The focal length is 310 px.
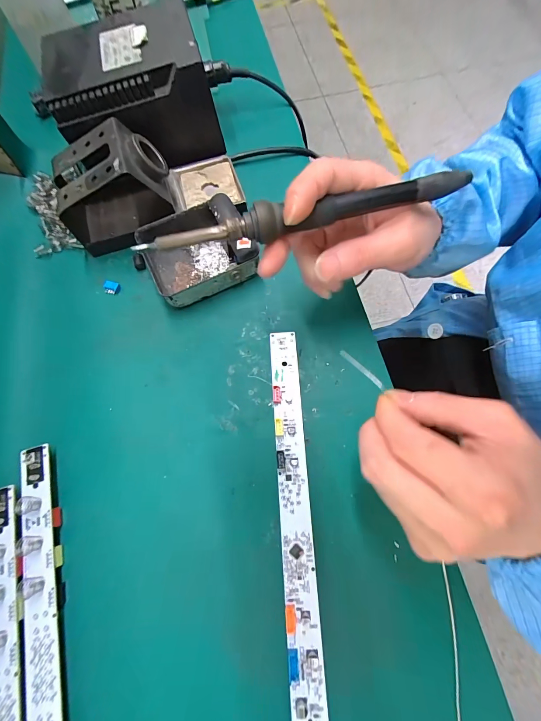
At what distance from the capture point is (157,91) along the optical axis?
26.4 centimetres

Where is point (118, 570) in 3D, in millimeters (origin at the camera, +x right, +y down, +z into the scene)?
(-110, 151, 220)

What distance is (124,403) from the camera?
25.4cm

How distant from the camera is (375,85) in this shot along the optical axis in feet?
4.82

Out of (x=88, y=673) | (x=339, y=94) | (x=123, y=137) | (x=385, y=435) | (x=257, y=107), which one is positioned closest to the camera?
(x=385, y=435)

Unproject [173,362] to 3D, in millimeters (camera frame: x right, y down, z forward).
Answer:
(-83, 1, 261)

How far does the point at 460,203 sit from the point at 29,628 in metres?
0.40

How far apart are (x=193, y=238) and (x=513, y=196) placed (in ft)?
0.96

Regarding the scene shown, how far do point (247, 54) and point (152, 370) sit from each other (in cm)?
59.3

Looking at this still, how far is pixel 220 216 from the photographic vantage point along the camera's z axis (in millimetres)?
270

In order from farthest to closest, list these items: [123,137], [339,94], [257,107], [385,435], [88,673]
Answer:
[339,94] → [257,107] → [123,137] → [88,673] → [385,435]

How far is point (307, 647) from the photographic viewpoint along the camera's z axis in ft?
0.61

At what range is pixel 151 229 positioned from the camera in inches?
10.97

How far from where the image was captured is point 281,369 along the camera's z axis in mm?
246

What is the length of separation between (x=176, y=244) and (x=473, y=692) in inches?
14.55

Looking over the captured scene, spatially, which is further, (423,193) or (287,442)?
(287,442)

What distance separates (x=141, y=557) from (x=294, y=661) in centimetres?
12.3

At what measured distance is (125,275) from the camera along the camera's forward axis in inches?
11.49

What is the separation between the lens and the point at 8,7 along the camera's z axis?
11.86 inches

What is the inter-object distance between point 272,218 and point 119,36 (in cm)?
26.1

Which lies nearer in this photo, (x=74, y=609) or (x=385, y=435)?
(x=385, y=435)

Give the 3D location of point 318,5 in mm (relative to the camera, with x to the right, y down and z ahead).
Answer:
(272, -2021, 1735)

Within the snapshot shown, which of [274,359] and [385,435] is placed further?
[274,359]
